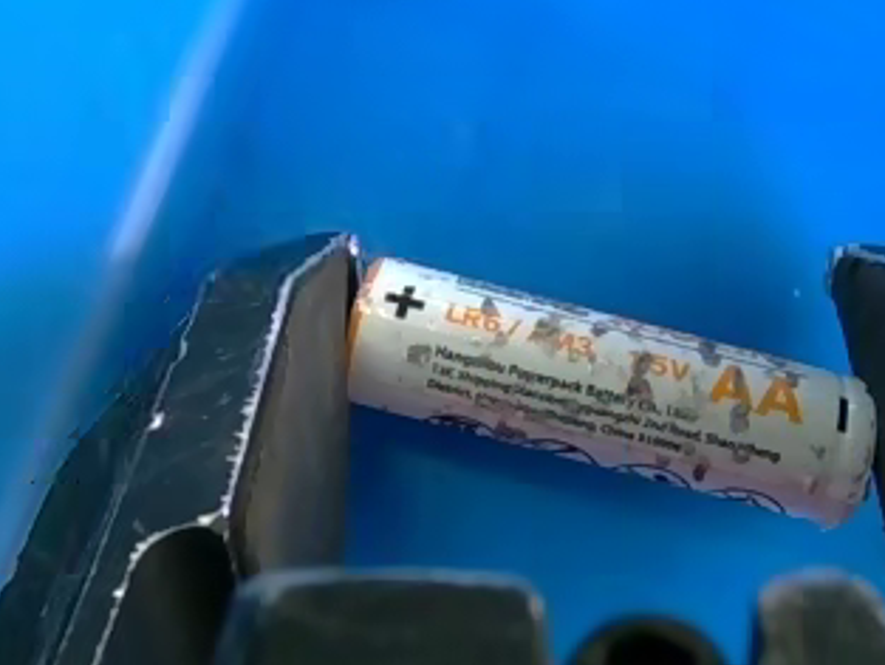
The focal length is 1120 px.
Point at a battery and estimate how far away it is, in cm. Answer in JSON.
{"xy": [465, 355], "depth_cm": 10.3}
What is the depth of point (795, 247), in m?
0.120
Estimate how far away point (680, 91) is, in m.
0.126
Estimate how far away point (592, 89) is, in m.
0.126
